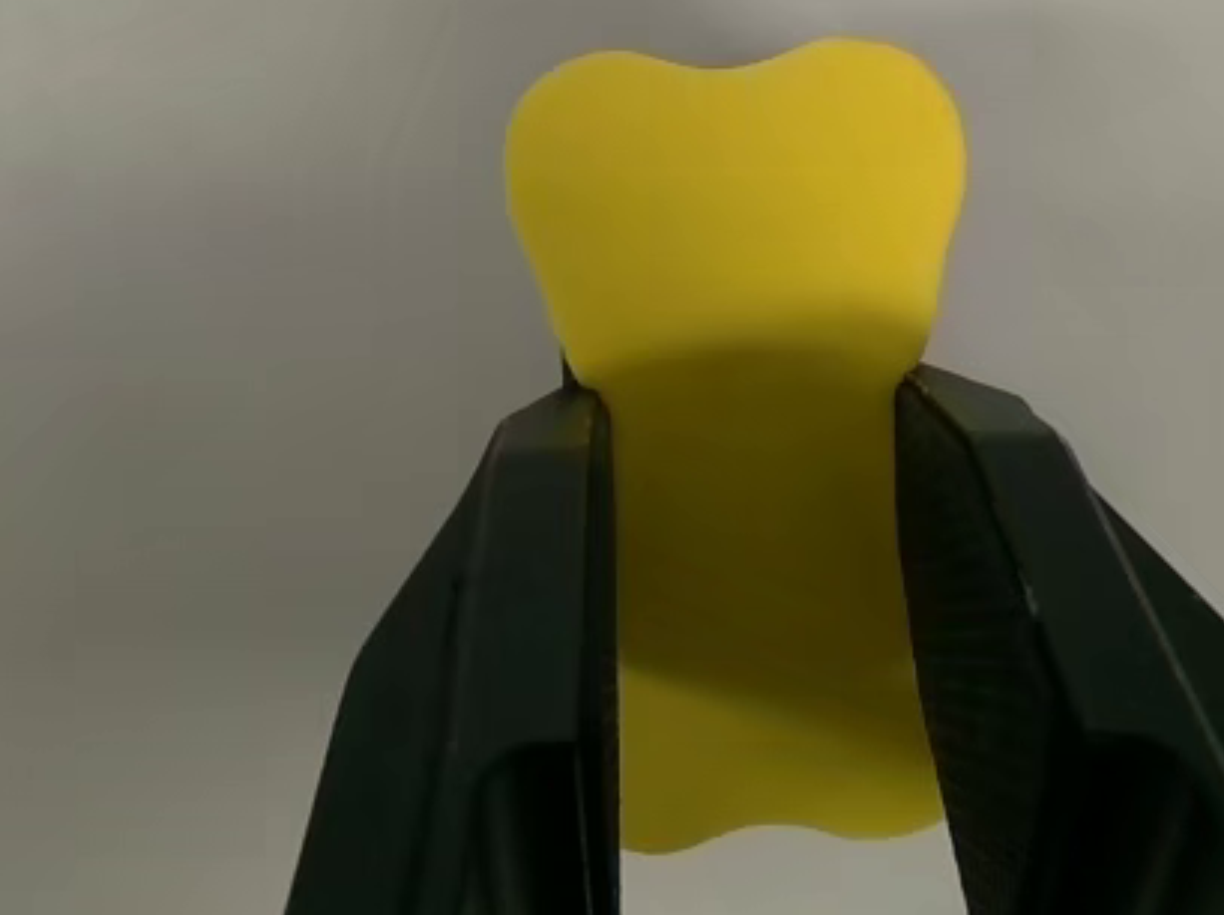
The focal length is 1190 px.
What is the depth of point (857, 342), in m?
0.093
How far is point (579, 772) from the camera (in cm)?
6.2
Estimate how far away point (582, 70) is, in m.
0.094
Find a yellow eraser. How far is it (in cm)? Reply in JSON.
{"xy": [731, 228], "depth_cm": 9.1}
